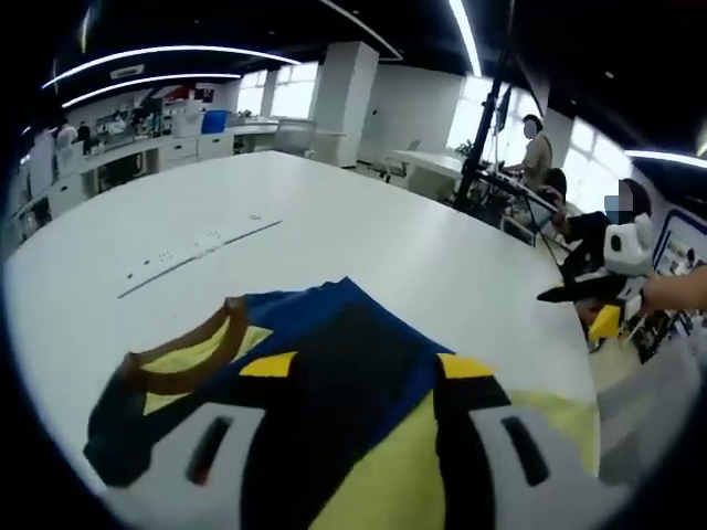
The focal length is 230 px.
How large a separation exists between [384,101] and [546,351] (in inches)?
207.00

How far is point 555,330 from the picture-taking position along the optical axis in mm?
261

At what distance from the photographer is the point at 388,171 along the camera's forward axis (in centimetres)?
285.0

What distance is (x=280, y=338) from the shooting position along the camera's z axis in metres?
0.182

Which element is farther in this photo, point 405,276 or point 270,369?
point 405,276

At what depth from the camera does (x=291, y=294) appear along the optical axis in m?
0.232

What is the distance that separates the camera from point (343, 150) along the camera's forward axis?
3.975 m

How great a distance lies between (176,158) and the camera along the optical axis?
4.516 feet

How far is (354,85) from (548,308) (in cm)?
446.3

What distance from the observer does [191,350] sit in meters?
0.143

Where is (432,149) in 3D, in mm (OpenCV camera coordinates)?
(1368, -2203, 4156)

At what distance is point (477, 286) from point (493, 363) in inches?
5.68

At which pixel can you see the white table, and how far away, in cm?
[330, 222], 40.4 cm

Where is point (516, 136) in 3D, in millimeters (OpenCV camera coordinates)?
(2875, -2329, 3241)

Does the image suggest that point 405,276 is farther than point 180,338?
Yes

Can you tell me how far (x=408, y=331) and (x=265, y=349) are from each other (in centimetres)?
13.1

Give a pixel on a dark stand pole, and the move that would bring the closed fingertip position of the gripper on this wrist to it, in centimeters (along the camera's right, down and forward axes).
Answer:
(482, 135), offset (43.3, -50.4, 55.8)

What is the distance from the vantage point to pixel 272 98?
4.728 m

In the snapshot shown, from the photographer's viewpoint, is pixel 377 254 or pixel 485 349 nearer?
pixel 485 349
